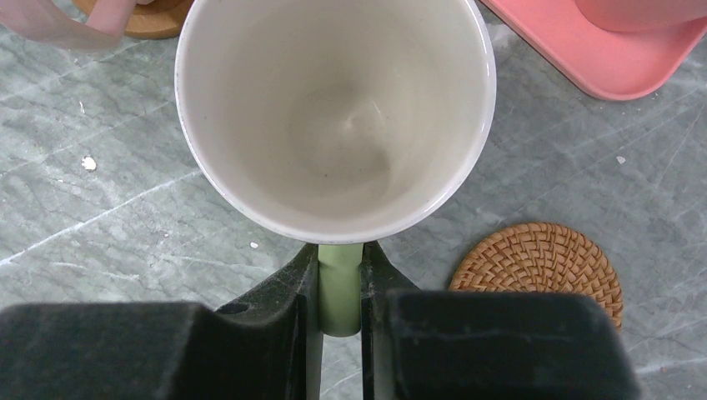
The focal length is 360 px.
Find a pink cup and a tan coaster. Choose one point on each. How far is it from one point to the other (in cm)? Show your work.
Pink cup: at (30, 17), depth ~ 9.7 cm
Tan coaster: at (536, 257), depth ~ 20.8 cm
Difference in the image plane ~ 20.8 cm
Depth difference = 20.8 - 9.7 = 11.1 cm
Total distance = sqrt(difference in the image plane**2 + depth difference**2) = sqrt(20.8**2 + 11.1**2) = 23.6 cm
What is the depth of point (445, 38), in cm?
10.1
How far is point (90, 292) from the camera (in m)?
0.197
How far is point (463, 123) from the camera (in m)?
0.102
